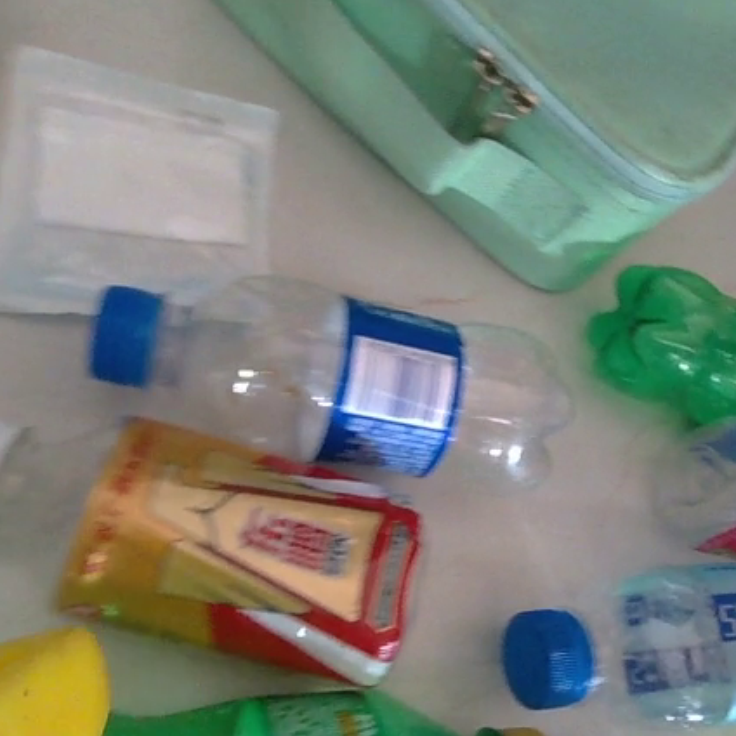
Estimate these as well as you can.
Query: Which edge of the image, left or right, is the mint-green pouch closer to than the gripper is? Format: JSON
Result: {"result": "right"}
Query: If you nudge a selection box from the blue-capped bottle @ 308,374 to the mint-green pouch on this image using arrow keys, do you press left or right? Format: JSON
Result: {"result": "right"}
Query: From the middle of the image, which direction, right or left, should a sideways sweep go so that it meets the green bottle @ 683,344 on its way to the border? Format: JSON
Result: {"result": "right"}
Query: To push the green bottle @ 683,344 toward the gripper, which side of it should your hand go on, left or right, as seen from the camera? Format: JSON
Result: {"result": "right"}
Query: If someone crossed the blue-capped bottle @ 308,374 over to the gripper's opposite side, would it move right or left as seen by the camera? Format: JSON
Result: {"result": "right"}
